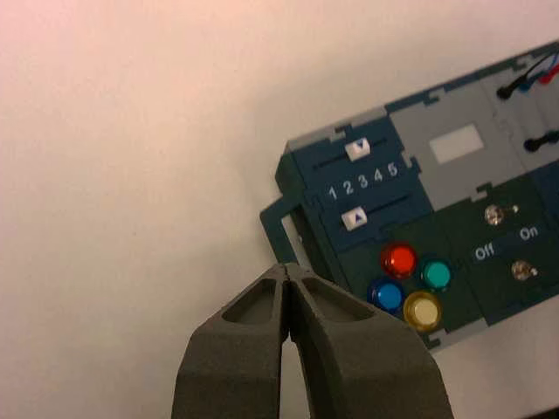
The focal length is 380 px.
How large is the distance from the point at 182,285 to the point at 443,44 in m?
0.42

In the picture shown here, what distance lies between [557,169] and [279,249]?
0.27 metres

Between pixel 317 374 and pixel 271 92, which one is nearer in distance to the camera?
pixel 317 374

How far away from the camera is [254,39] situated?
453 millimetres

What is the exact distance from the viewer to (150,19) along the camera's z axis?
44.5 cm

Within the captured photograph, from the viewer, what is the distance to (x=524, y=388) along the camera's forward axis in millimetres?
413

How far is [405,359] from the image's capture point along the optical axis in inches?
2.92

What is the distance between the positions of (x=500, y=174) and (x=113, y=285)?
398mm

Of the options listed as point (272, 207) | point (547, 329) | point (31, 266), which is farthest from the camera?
point (547, 329)

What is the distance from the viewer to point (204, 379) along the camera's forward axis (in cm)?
6.9

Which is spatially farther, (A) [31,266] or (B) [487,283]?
(A) [31,266]

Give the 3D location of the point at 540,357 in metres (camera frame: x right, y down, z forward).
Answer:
(0.282, 0.161, 0.420)

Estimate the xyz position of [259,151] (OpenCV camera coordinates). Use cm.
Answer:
(-2.3, -6.6, 43.1)

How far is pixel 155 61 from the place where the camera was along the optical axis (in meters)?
0.44

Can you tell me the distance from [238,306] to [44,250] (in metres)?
0.38

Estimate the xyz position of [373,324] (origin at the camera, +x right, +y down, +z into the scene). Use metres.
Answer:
(0.021, 0.026, 0.088)

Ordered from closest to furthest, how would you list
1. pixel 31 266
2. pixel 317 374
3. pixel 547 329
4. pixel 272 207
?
pixel 317 374, pixel 272 207, pixel 31 266, pixel 547 329

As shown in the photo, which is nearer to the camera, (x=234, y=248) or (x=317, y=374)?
(x=317, y=374)

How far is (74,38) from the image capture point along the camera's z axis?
433 millimetres

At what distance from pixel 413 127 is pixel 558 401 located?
335 millimetres

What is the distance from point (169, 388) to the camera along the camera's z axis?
1.253 ft

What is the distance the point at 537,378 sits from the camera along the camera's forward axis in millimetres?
416

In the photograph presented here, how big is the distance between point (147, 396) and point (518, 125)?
0.45 m
